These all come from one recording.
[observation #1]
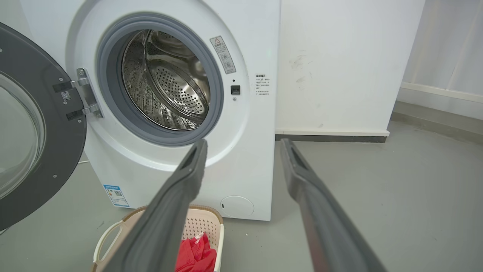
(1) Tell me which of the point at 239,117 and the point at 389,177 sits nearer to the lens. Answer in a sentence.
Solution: Of the point at 239,117 and the point at 389,177, nearest the camera position is the point at 239,117.
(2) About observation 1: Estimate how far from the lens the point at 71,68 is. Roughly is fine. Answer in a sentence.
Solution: Relative to the camera, the point at 71,68 sits at a depth of 0.48 m.
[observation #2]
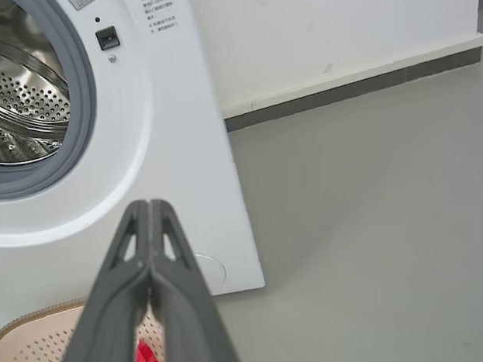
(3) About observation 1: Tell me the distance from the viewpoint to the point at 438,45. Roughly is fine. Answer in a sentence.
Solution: The point at 438,45 appears at a camera distance of 1.14 m.
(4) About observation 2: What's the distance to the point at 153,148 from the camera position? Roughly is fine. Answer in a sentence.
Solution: In camera coordinates, the point at 153,148 has a depth of 0.48 m.
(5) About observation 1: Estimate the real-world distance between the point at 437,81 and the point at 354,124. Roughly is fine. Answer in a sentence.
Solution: The Euclidean distance from the point at 437,81 to the point at 354,124 measures 0.83 m.
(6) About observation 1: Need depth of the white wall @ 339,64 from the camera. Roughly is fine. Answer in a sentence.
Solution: The distance between the lens and the white wall @ 339,64 is 0.91 m.
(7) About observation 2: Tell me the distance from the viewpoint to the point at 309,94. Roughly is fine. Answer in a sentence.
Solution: From where the picture was taken, the point at 309,94 is about 1.12 m away.
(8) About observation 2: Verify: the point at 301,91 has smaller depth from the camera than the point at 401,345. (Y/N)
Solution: N
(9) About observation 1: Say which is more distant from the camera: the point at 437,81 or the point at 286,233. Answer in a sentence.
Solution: Out of the point at 437,81 and the point at 286,233, the one further from the camera is the point at 437,81.
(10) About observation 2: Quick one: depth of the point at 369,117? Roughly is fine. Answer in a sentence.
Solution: The z-distance from the camera to the point at 369,117 is 1.07 m.
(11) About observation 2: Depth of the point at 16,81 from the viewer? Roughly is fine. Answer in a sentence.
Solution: Along the camera's viewing axis, the point at 16,81 is 0.77 m out.
